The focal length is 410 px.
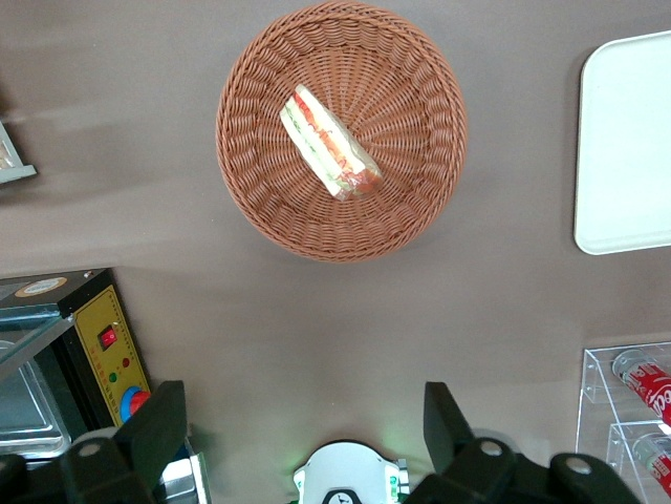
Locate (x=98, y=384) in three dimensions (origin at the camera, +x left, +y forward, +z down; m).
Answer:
(0.327, 0.549, 0.173)

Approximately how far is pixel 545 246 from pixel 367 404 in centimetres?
37.3

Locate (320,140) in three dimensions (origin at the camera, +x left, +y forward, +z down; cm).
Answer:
(2.0, 43.8, -12.6)

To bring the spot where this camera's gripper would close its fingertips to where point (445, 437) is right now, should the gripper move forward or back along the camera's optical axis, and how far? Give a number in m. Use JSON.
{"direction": "back", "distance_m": 0.046}

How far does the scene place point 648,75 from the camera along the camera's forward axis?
484mm

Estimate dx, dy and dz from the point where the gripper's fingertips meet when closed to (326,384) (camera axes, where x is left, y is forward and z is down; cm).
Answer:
(0.7, 50.4, 15.6)

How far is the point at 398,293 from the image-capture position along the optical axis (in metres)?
0.602

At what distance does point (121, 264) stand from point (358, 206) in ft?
1.194

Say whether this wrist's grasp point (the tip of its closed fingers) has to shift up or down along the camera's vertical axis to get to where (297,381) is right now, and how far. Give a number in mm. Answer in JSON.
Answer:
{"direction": "down", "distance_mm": 151}

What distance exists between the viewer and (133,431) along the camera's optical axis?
114mm

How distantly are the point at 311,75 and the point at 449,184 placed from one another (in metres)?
0.212

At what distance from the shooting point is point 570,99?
19.57 inches

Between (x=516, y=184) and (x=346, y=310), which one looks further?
(x=346, y=310)

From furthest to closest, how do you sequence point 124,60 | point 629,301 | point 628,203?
1. point 629,301
2. point 628,203
3. point 124,60

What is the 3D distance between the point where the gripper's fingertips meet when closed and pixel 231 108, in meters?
0.395

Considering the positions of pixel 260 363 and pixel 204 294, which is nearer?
pixel 204 294

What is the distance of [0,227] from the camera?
590 mm

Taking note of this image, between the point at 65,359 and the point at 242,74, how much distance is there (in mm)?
413

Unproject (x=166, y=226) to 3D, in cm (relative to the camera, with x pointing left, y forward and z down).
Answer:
(24.6, 58.0, -4.5)

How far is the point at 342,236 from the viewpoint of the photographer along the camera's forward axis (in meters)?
0.543

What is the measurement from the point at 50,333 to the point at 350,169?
40.2 centimetres

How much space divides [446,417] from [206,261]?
53.0 cm

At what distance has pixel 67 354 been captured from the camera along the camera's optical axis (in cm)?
51.0

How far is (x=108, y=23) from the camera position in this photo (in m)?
0.489

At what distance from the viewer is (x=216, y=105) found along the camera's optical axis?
518 mm

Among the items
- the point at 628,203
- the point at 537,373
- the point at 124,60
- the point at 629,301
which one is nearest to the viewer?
the point at 124,60

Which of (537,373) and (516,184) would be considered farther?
(537,373)
